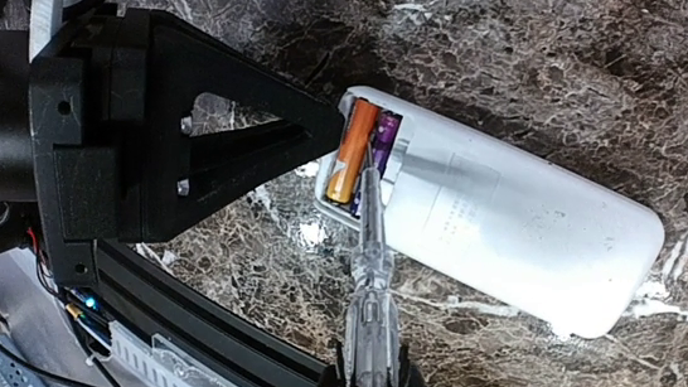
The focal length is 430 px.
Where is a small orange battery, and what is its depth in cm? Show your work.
Pixel: (350, 158)
Endpoints: (337, 200), (369, 103)
Size in pixels = √((369 − 337)² + (200 − 103)²) = 102 px
Actual size ≈ 4.1 cm
Distance = focal length × actual size / size in pixels = 430 × 4.1 / 102 = 17.3 cm
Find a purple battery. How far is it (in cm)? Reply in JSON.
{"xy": [387, 129], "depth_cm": 15.7}
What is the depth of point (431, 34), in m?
0.158
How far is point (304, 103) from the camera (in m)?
0.145
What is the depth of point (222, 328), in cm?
23.8
